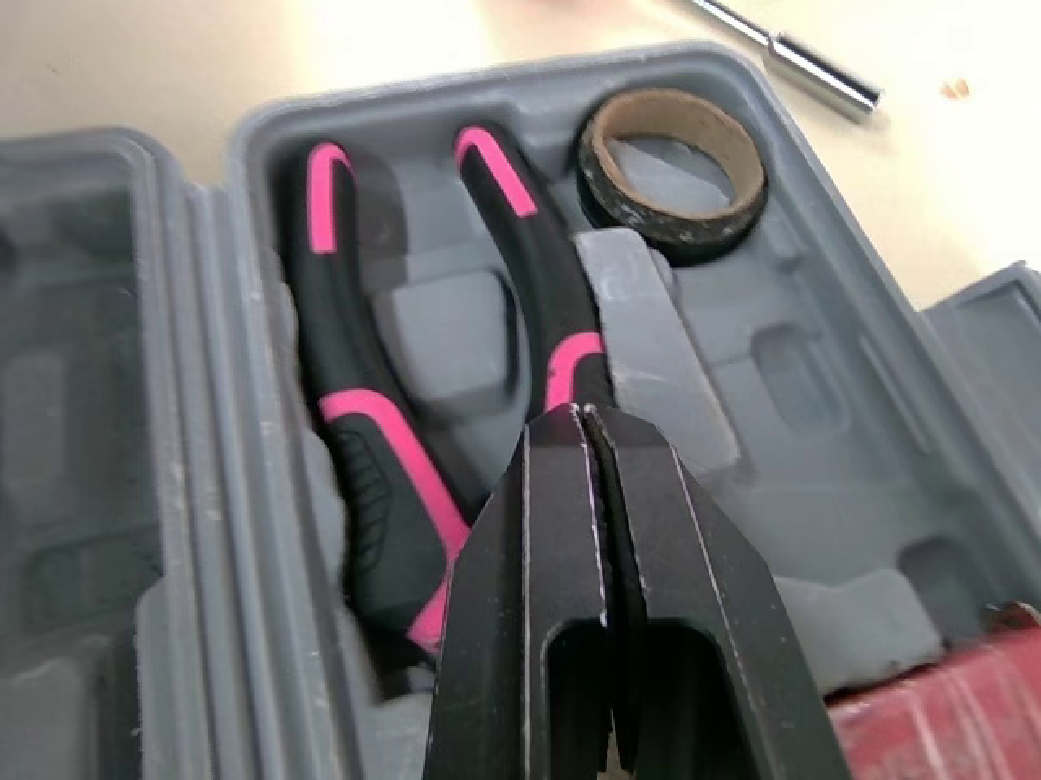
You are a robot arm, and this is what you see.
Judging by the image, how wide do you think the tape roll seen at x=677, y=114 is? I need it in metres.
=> roughly 0.041 m
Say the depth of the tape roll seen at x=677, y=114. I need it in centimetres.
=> roughly 14.4 cm
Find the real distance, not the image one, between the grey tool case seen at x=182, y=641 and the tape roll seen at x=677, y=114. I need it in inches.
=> roughly 5.5 in
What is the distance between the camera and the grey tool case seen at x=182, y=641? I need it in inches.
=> roughly 3.3 in
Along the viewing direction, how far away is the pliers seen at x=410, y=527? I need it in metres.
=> roughly 0.096 m
